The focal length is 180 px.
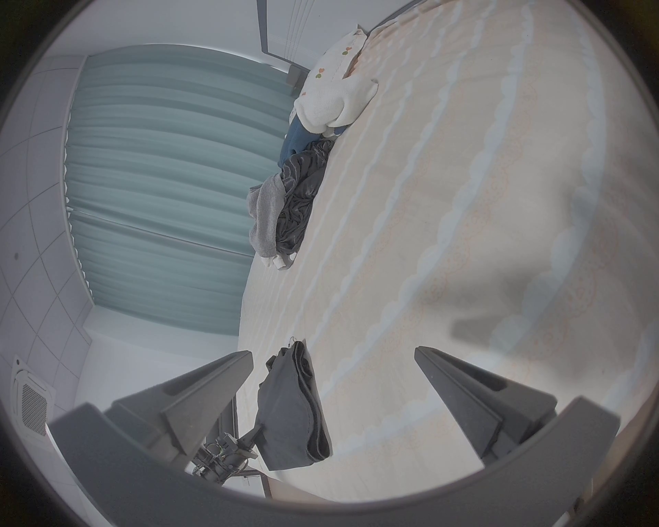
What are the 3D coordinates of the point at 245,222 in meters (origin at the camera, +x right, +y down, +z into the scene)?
(-0.806, -0.402, 1.599)

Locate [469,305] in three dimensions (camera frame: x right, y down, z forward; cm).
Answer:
(8.9, 2.6, 9.4)

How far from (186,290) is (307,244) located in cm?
230.1

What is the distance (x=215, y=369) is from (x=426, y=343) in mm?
132

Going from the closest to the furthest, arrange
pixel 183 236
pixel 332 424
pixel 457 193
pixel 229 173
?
1. pixel 457 193
2. pixel 332 424
3. pixel 229 173
4. pixel 183 236

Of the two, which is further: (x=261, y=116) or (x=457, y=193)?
(x=261, y=116)

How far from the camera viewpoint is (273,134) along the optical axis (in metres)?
1.210

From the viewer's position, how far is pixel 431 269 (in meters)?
0.125

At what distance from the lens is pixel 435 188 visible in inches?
5.17

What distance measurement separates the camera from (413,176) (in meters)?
0.156

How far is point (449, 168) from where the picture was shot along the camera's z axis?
0.120 meters

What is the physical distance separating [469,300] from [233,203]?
5.792 feet

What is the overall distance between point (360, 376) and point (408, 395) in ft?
0.191

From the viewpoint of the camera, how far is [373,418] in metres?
0.130

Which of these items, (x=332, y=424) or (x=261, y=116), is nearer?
(x=332, y=424)

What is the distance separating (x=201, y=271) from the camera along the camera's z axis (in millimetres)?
1766

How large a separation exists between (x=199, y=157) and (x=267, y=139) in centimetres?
59.1

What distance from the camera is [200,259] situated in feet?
5.489

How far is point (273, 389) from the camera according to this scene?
0.279 m

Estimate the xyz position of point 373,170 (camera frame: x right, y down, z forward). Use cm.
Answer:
(5.9, -12.4, 21.8)

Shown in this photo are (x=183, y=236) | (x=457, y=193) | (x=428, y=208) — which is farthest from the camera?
(x=183, y=236)

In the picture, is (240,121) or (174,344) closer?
(240,121)

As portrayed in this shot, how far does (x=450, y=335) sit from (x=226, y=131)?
5.627 feet
